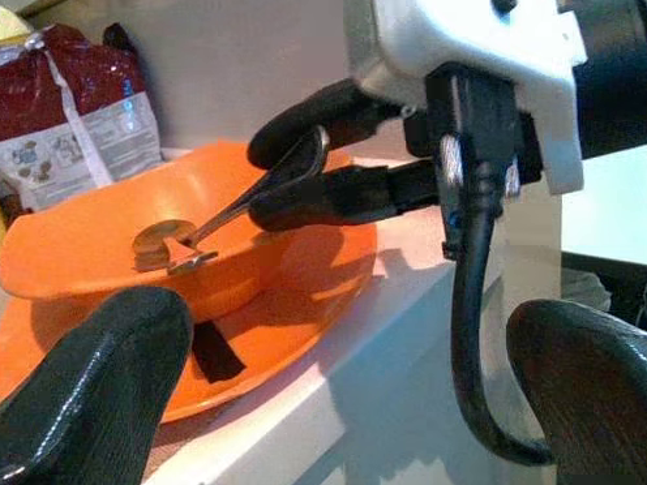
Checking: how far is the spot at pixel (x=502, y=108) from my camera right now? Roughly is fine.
About 12 cm.
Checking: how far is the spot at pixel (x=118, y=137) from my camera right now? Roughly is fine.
About 49 cm.
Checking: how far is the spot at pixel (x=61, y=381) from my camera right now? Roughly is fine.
About 6 cm.
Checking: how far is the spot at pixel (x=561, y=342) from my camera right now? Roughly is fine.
About 9 cm.
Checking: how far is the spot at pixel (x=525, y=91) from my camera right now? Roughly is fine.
About 13 cm.
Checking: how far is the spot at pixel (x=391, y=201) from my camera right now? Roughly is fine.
About 19 cm.
